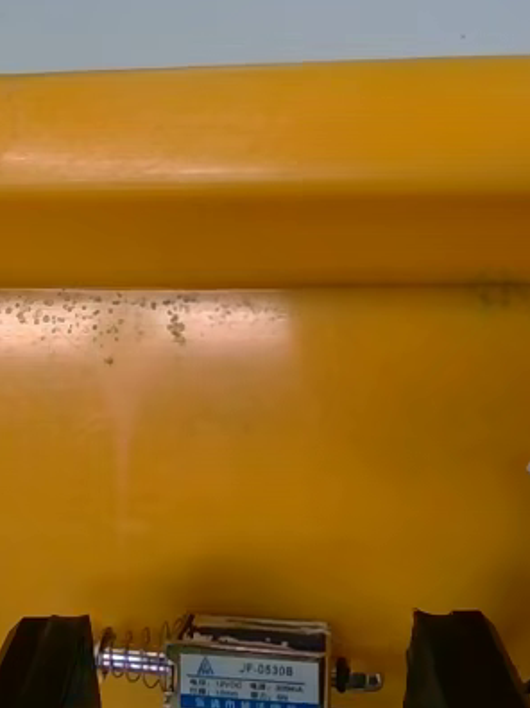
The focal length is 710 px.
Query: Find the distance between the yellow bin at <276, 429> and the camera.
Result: 14.4 centimetres
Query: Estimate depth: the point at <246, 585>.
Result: 14.4 centimetres
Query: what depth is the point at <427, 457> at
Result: 14.1 centimetres
